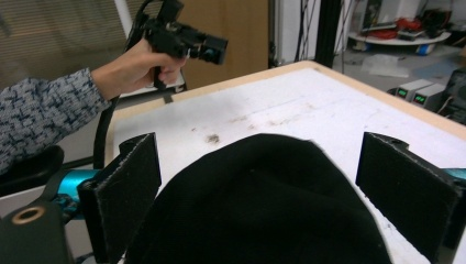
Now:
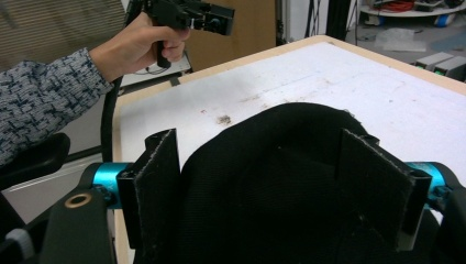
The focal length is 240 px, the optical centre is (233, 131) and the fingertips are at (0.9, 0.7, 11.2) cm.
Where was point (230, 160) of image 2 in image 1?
[209, 180]
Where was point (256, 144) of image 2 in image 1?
[232, 167]
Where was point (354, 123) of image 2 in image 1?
[317, 151]
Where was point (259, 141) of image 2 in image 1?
[234, 165]
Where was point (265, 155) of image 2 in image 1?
[239, 176]
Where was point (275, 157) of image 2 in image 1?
[249, 179]
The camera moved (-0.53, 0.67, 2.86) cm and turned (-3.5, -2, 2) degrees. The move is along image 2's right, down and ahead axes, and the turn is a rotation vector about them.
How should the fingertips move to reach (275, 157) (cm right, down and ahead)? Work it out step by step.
Match in image 1: (249, 179)
Lens distortion: small
With the camera's turn undone = (249, 179) rotated by (3.5, 2, -2) degrees = (259, 163)
Shift in x = 259 - 275 = -16 px
Pixels from centre = 259 - 233 = 26 px
Depth = (focal length * move right - pixels from centre * move ahead) / shift = (240 * (-0.53) - 26 * 2.86) / (-16) = (-127.2 - 74.36) / (-16) = -201.56 / (-16) = 12.6 cm
Right of the camera = (x - centre x) * depth / focal length = (275 - 233) * 12.6 / 240 = 2.2 cm
Down from the camera = (y - centre y) * depth / focal length = (157 - 131) * 12.6 / 240 = 1.4 cm
From the fingertips = (right, down, depth) - fingertips = (2.2, 1.4, 12.6) - (0.9, 0.7, 11.2) = (1.3, 0.7, 1.4) cm
Between the fingers? maybe
